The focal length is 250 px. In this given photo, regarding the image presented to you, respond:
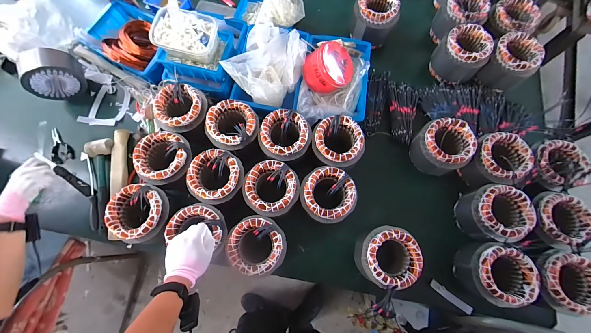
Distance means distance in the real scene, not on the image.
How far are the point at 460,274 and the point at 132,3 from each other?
1.37 m

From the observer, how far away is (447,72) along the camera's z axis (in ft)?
2.78

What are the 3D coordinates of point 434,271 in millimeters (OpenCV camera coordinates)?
(458, 347, 836)

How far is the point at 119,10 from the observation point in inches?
36.03

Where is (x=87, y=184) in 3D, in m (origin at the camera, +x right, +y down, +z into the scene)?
(-0.651, 0.055, 0.789)

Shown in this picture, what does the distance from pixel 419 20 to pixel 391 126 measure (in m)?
0.47

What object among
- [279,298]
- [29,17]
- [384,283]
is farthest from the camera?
[279,298]

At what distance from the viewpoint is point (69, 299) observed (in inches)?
53.95

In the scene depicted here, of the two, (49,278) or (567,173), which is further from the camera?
(49,278)

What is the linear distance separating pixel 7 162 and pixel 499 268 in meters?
1.55

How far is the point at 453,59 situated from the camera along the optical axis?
80.3cm

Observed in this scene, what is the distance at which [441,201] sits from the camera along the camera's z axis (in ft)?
2.76

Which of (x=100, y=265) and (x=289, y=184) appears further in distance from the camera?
(x=100, y=265)

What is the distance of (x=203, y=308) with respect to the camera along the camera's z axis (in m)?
1.41

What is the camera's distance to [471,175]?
0.76m

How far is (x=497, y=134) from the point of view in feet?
2.35

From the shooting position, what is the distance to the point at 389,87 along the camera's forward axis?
33.62 inches

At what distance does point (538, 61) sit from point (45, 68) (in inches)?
59.22

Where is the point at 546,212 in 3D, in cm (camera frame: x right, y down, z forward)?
(65.6, 11.9, 66.0)

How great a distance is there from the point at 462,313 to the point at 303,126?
69.4cm

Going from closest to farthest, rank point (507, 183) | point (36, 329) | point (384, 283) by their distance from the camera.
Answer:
point (384, 283) → point (507, 183) → point (36, 329)

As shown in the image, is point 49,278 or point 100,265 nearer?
point 49,278

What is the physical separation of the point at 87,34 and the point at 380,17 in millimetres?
970
